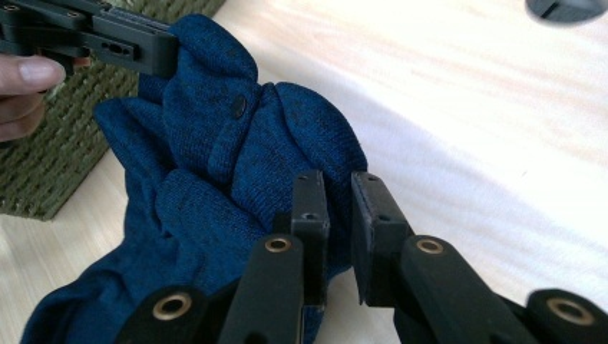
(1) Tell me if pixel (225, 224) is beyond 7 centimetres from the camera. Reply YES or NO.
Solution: YES
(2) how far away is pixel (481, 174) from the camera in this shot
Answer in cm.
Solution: around 19.4 centimetres
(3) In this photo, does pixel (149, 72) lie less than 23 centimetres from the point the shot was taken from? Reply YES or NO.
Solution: YES
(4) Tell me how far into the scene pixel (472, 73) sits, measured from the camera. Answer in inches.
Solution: around 8.6 inches
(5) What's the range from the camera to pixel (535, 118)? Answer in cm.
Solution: around 19.4 centimetres
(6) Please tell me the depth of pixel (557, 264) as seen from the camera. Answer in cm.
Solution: around 16.6 centimetres
